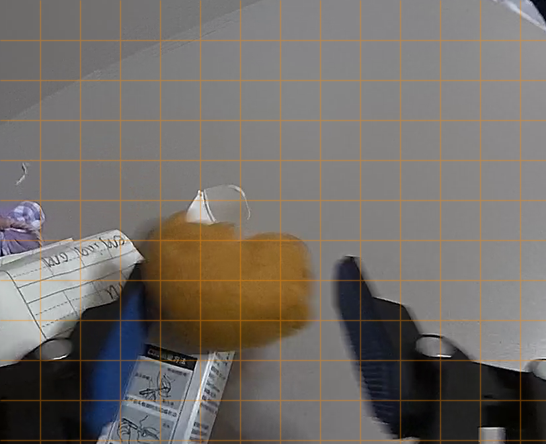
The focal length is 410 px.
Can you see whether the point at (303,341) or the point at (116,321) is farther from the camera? The point at (303,341)
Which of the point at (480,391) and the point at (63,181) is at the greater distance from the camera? The point at (63,181)
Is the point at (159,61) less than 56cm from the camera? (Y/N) Y
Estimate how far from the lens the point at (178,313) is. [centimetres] 10.0cm
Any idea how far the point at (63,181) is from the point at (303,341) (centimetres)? 14.0cm
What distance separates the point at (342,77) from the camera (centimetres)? 22.6cm
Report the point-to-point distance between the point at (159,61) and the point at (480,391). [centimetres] 24.5cm
